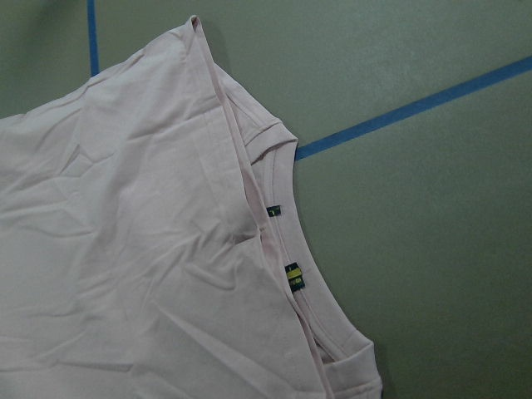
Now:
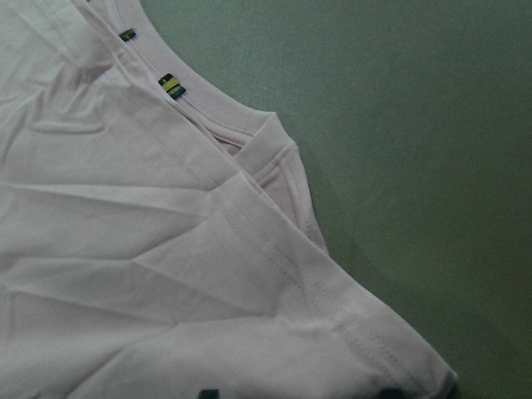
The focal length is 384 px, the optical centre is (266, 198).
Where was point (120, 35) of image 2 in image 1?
[268, 209]
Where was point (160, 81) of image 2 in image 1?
[287, 268]
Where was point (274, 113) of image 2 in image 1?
[372, 344]
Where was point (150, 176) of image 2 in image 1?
[255, 352]
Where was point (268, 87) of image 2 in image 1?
[374, 313]
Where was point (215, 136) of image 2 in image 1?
[315, 339]
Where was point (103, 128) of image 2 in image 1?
[233, 290]
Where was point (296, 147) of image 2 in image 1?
[380, 386]
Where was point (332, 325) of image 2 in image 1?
out of view
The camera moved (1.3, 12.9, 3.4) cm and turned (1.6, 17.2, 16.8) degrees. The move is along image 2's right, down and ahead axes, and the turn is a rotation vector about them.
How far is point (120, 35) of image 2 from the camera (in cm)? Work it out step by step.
Match in image 1: (268, 209)
Lens distortion: small
Corrected for the turn = (268, 209) rotated by (-1.6, -17.2, -16.8) degrees = (156, 237)
Disparity in y = 237 - 35 = 202 px
Pixels from centre = 237 - 198 = 39 px
Depth = (focal length · move down - pixels from centre · move ahead) / disparity = (384 · 12.9 - 39 · 3.4) / 202 = (4953.6 - 132.6) / 202 = 4821 / 202 = 23.9 cm
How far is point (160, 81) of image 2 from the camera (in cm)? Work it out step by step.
Match in image 1: (287, 268)
Lens distortion: small
Corrected for the turn = (287, 268) rotated by (-1.6, -17.2, -16.8) degrees = (193, 289)
Disparity in y = 289 - 81 = 208 px
Pixels from centre = 289 - 198 = 91 px
Depth = (focal length · move down - pixels from centre · move ahead) / disparity = (384 · 12.9 - 91 · 3.4) / 208 = (4953.6 - 309.4) / 208 = 4644.2 / 208 = 22.3 cm
